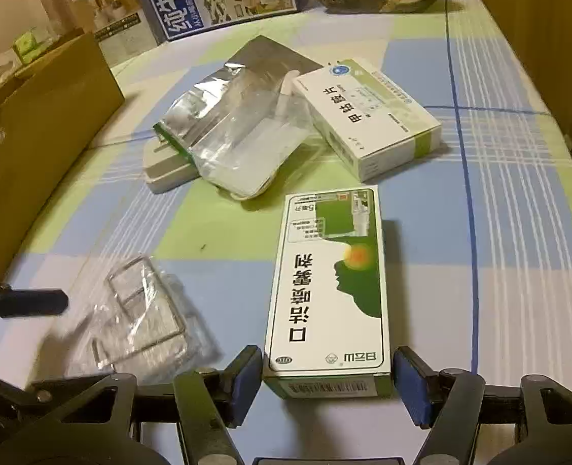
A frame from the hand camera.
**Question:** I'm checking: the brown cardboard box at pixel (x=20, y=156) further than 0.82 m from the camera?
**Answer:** No.

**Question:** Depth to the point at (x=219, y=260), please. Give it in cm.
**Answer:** 25.3 cm.

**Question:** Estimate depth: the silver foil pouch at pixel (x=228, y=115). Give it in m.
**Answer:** 0.309 m.

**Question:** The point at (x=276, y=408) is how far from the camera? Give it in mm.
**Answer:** 173 mm.

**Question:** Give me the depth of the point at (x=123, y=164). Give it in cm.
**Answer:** 38.6 cm.

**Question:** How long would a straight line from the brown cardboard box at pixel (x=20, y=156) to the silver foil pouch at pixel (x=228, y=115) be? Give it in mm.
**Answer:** 254 mm.

